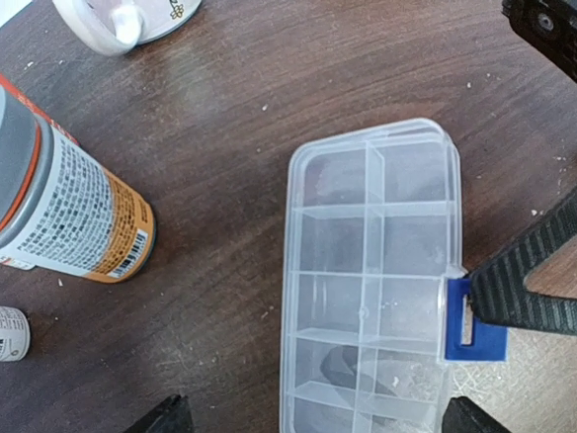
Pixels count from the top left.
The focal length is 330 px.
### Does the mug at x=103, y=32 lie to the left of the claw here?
yes

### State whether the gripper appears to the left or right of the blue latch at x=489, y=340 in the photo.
left

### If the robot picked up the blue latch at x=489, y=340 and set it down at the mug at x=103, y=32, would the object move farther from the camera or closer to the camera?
farther

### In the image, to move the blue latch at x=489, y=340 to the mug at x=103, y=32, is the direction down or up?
up

